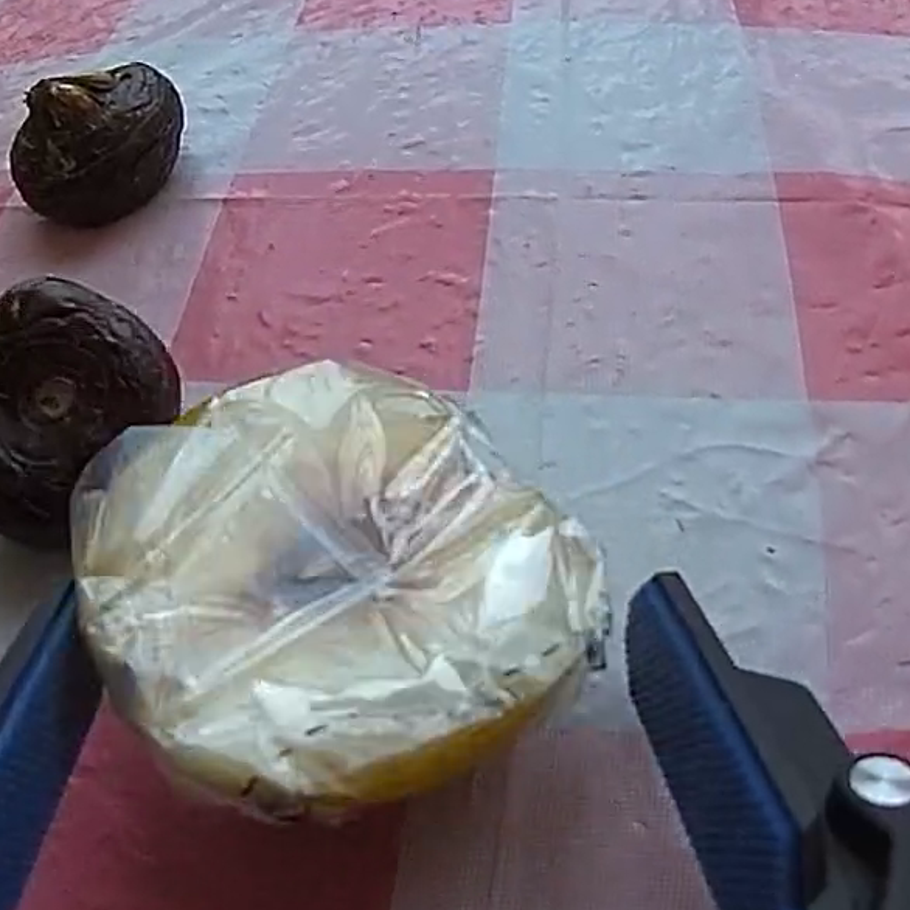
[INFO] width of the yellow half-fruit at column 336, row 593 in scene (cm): 5.6
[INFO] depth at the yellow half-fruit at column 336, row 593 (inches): 4.1
